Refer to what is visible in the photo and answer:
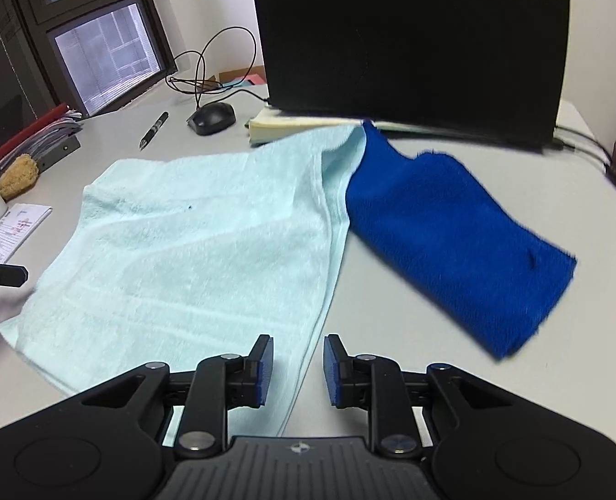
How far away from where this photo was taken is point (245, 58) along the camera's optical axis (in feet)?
5.49

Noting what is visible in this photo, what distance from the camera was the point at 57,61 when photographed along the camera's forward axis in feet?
3.09

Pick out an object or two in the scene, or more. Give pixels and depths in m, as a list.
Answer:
- royal-blue cloth (455, 243): 0.198 m

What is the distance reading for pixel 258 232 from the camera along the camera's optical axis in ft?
0.79

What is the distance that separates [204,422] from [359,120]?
1.084ft

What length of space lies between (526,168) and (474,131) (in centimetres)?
6.4

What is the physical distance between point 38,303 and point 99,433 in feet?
0.96

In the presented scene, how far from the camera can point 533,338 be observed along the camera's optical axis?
0.16 meters

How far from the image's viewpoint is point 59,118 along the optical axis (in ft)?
2.31

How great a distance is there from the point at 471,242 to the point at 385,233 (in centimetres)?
5.6

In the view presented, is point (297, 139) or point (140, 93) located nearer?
point (297, 139)

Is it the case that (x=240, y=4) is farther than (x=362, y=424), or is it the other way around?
(x=240, y=4)

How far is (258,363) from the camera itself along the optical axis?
10.0 cm

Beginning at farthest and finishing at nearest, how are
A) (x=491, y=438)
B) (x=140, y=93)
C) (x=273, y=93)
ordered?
1. (x=140, y=93)
2. (x=273, y=93)
3. (x=491, y=438)

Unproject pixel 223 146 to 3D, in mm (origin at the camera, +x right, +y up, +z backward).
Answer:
(-105, 131, -406)

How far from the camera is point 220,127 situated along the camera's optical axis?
0.45 metres

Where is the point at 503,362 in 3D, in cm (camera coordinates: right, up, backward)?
(10.6, -6.0, -15.6)

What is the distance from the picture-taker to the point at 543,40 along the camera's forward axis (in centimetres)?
20.6
